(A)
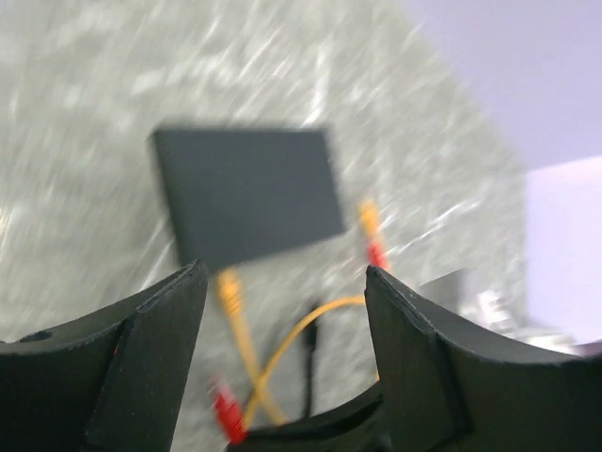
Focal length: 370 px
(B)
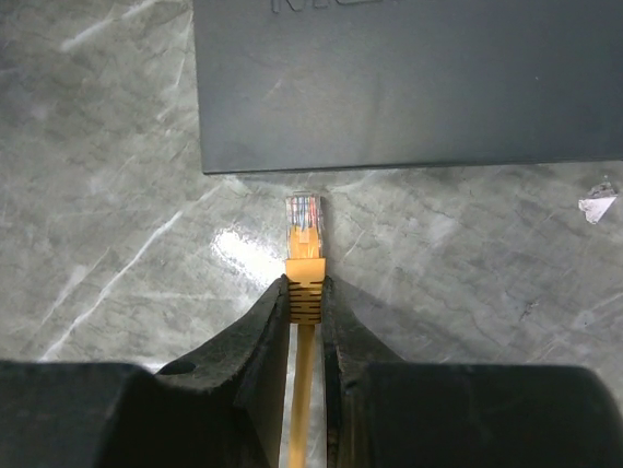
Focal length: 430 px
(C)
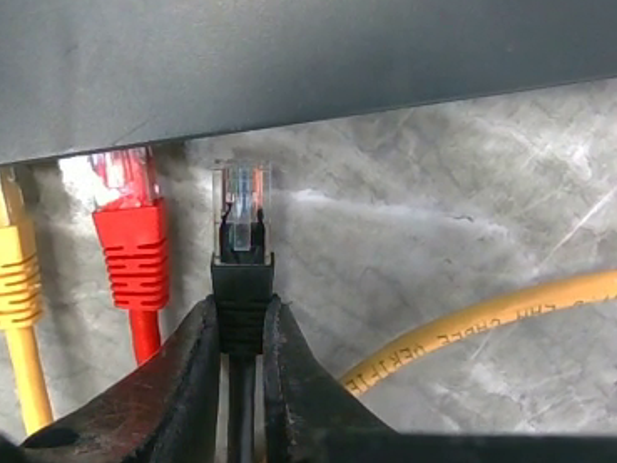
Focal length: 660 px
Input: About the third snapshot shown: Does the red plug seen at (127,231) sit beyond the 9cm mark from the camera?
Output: Yes.
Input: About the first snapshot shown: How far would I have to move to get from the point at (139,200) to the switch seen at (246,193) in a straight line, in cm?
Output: 7.3
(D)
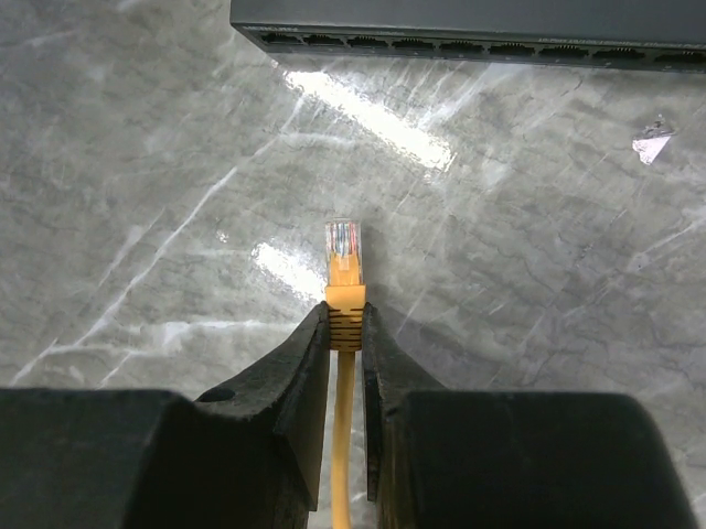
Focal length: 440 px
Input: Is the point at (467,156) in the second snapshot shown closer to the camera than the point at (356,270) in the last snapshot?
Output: Yes.
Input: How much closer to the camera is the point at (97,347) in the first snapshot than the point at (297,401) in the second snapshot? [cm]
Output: 7.5
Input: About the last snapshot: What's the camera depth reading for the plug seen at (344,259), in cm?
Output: 14.2
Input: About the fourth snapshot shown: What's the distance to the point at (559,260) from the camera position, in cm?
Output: 14.4
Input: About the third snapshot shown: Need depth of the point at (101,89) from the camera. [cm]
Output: 11.3
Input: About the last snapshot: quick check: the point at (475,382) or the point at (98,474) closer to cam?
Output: point at (98,474)
